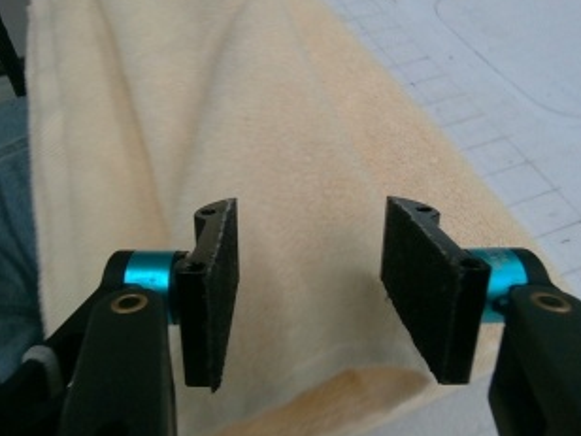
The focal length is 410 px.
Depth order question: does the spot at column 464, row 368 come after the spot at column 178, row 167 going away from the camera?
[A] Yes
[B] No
B
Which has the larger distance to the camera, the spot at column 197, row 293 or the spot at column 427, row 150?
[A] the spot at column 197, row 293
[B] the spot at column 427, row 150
B
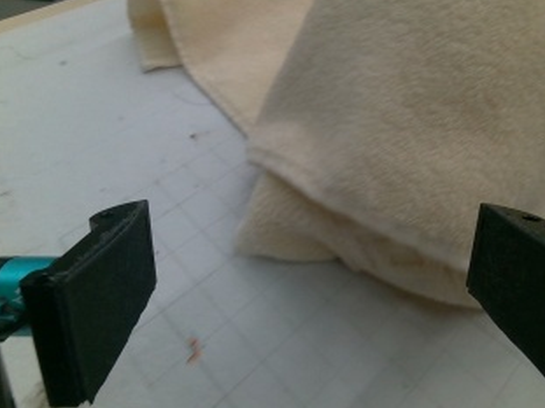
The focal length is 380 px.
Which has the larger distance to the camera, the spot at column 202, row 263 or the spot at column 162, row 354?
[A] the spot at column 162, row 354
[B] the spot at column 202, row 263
B
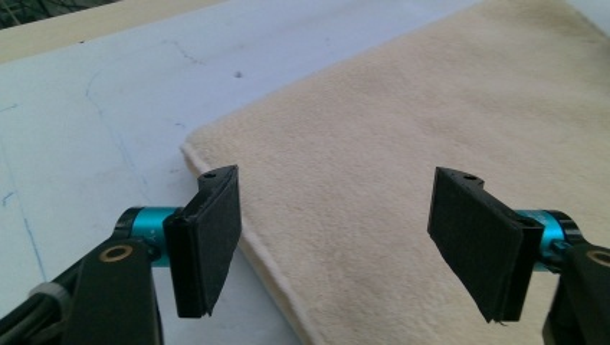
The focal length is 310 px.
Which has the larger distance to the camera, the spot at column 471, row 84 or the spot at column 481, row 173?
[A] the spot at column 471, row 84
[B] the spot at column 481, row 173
A
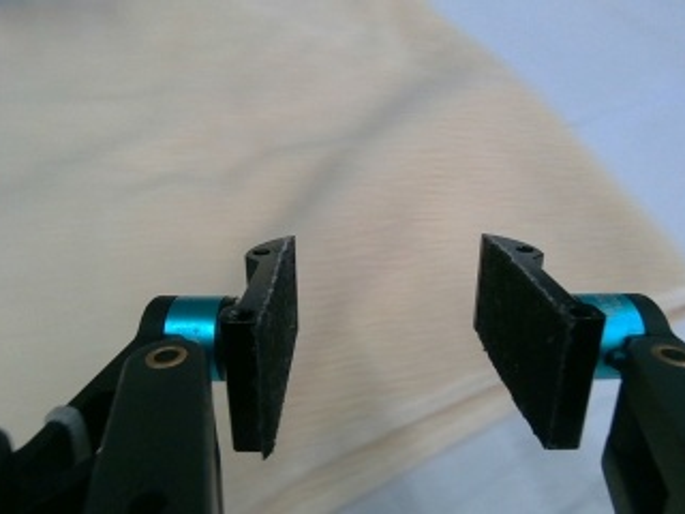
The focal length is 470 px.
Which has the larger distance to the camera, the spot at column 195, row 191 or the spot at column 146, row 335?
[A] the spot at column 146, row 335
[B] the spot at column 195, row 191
B
